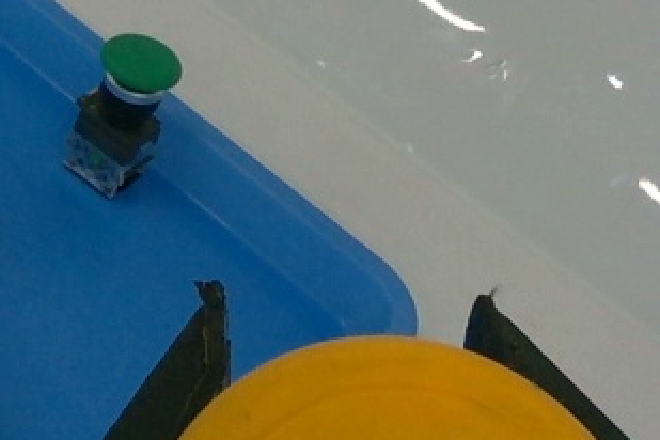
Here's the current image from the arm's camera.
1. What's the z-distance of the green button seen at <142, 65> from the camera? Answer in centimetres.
It's 39.0 centimetres away.
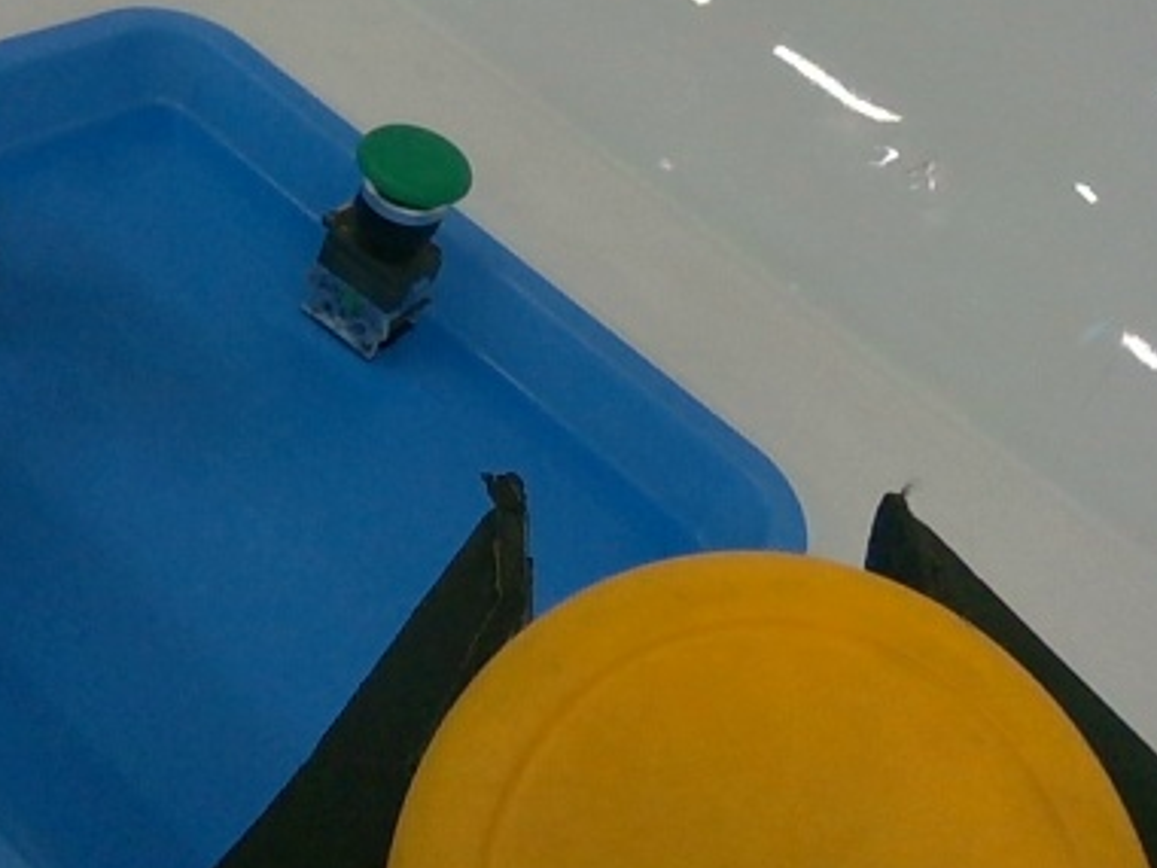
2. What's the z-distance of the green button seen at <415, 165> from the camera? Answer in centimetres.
It's 39.0 centimetres away.
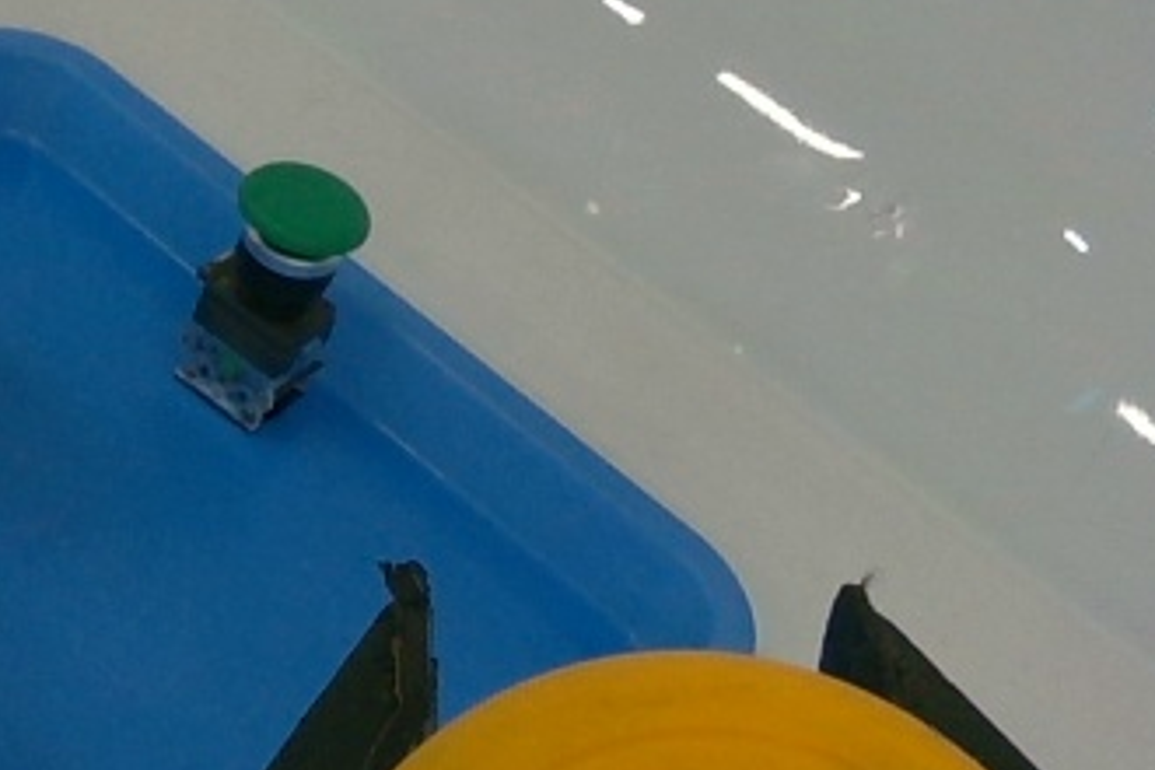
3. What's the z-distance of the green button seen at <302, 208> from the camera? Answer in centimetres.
It's 38.9 centimetres away.
